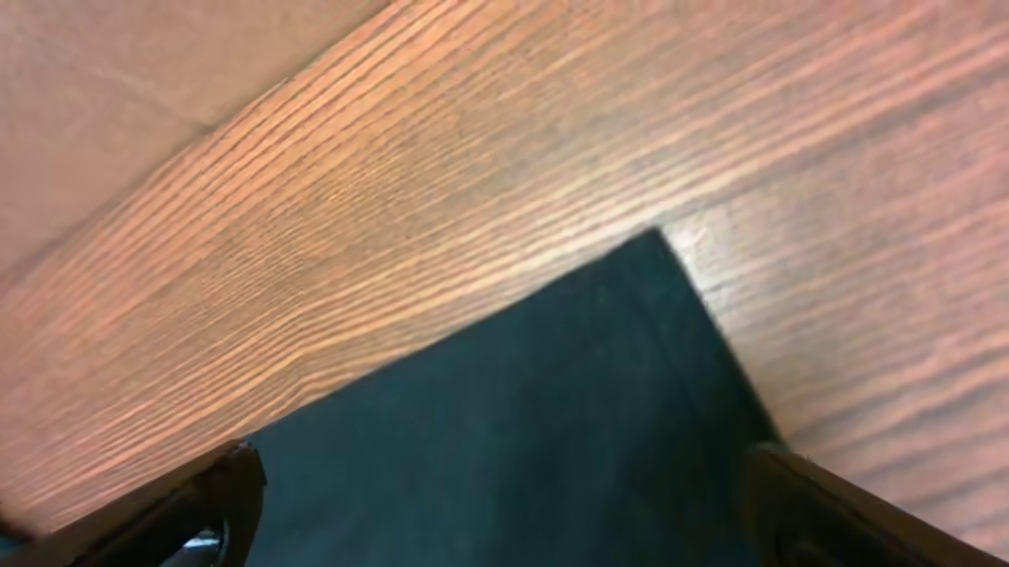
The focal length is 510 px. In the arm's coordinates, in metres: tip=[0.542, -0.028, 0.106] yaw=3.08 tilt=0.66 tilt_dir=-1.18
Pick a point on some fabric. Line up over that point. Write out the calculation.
Fabric: at (533, 448)
Going straight down, the gripper lands at: (593, 412)
Error right in the picture ≈ -0.024 m
Error up in the picture ≈ -0.015 m
Picture right, in the arm's axes = (cos(yaw), sin(yaw)) = (cos(3.08), sin(3.08)) = (-0.998, 0.062)
Picture up, in the arm's axes = (-sin(yaw), cos(yaw)) = (-0.062, -0.998)
Move = error right · picture right + error up · picture up = -0.024 · (-0.998, 0.062) + (-0.015) · (-0.062, -0.998) = (0.025, 0.013) m
Target = tip + move = (0.542, -0.028) + (0.025, 0.013) = (0.567, -0.015) m
Distance to move = √(0.025² + 0.013²) = 0.028 m
Lined up to begin with (within 0.02 m)? 0.028 ≥ 0.02, so no
